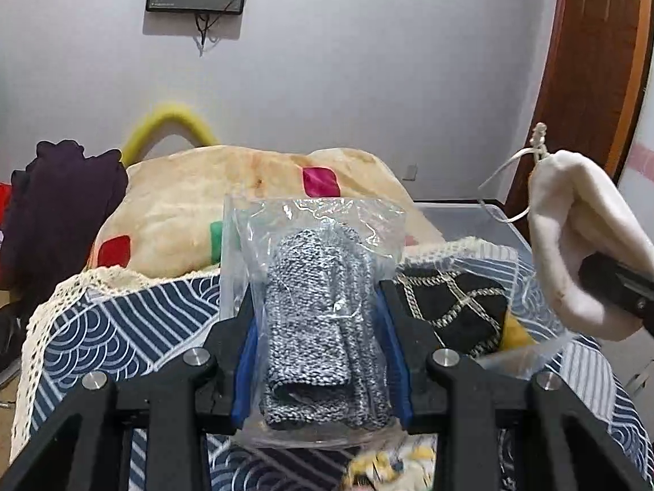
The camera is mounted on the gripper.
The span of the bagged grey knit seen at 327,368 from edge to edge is 3.2 centimeters.
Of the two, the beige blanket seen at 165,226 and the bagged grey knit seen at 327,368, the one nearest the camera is the bagged grey knit.
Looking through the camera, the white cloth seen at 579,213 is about 12.7 centimeters away.
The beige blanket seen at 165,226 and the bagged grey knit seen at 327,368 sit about 52.1 centimeters from each other.
